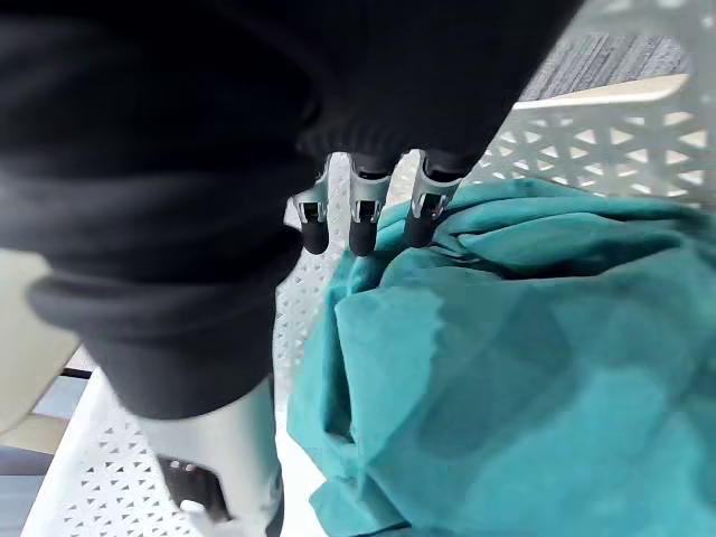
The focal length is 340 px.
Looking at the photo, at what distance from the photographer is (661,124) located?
0.117 meters

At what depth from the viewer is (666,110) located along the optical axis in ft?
0.365

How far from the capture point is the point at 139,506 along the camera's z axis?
0.207 meters

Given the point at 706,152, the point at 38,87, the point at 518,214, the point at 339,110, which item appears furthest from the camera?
the point at 518,214

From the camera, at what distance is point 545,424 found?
0.468 feet

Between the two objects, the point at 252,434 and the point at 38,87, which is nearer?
the point at 38,87

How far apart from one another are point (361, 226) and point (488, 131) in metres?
0.086

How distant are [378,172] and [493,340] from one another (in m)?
0.089

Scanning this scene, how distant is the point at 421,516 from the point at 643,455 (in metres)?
0.093

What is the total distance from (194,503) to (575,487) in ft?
0.487

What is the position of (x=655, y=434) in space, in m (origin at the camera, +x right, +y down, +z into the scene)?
(0.126, 0.063, 0.138)

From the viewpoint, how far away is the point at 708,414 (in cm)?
13.0

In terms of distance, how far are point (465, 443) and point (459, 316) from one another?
5.4 centimetres

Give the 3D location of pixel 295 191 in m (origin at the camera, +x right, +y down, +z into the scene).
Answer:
(-0.009, -0.016, 0.061)

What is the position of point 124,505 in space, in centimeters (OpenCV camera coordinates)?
(-13.4, 13.5, 20.3)

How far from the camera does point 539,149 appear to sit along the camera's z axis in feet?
0.512

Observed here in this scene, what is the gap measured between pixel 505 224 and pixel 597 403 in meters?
0.092

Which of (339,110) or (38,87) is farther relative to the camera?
(339,110)

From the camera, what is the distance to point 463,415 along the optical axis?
142 millimetres

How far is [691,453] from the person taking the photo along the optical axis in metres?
0.131

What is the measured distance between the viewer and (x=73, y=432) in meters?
0.183

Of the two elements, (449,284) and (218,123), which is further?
(449,284)

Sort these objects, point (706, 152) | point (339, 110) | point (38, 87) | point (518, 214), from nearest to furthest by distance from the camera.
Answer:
point (38, 87)
point (339, 110)
point (706, 152)
point (518, 214)
